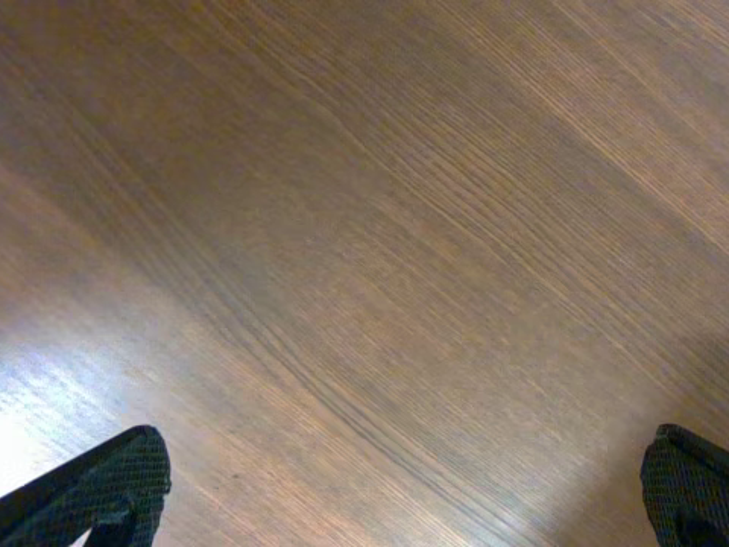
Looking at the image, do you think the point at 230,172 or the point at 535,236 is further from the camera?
the point at 230,172

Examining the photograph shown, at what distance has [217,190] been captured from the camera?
0.372m

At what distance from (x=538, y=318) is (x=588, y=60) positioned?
189 mm

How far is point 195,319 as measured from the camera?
14.78 inches

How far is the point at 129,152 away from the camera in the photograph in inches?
14.95

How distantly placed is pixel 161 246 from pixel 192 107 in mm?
105

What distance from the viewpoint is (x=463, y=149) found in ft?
1.149

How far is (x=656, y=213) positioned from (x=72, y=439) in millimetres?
461

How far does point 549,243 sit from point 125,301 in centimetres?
31.3

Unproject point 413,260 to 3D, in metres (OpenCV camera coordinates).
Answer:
(0.036, -0.009, 0.355)

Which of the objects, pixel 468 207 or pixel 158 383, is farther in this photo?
pixel 158 383

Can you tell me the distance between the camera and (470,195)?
1.148ft

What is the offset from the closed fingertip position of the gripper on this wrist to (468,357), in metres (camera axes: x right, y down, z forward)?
(0.067, 0.027, 0.257)

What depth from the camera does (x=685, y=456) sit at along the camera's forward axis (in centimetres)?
7.6

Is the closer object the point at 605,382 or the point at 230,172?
the point at 605,382

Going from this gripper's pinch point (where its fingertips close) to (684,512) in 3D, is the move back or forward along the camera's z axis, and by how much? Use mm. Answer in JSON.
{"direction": "back", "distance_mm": 18}

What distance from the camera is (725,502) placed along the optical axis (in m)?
0.066

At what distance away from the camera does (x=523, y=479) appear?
0.348 meters

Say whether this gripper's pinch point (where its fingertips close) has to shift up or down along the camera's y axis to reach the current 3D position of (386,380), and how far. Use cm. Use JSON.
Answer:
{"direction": "down", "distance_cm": 4.4}

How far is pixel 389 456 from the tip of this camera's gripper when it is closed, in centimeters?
28.3

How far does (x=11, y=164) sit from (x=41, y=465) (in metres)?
0.225

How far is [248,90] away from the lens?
369 millimetres

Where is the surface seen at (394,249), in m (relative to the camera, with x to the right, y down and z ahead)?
(0.022, -0.017, 0.357)

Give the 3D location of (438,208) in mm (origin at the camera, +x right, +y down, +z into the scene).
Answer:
(54, -46, 353)

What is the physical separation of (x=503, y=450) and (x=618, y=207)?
0.195 metres
